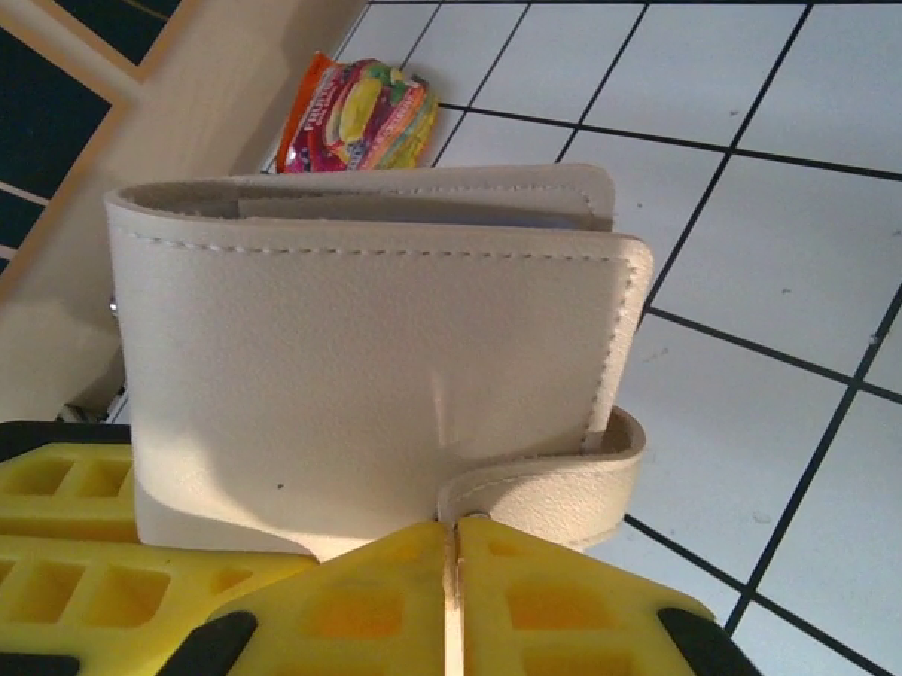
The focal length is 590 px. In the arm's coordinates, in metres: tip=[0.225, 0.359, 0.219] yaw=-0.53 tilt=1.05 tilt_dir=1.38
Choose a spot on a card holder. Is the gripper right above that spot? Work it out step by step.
Card holder: at (368, 344)
Spot straight below the gripper: (697, 610)
Error right in the image ≈ 0.008 m, after correcting for the viewing angle (in raw pixels, the point is left of the landing spot)
Error up in the image ≈ 0.021 m
Image right, in the arm's axes = (cos(yaw), sin(yaw)) = (cos(-0.53), sin(-0.53)) = (0.863, -0.506)
Image up, in the arm's axes = (-sin(yaw), cos(yaw)) = (0.506, 0.863)
Move = error right × image right + error up × image up = 0.008 × (0.863, -0.506) + 0.021 × (0.506, 0.863) = (0.018, 0.014) m
Target = tip + move = (0.225, 0.359) + (0.018, 0.014) = (0.243, 0.373) m
Distance to move = √(0.018² + 0.014²) = 0.023 m
Lined up (within 0.02 m)? 0.023 ≥ 0.02, so no
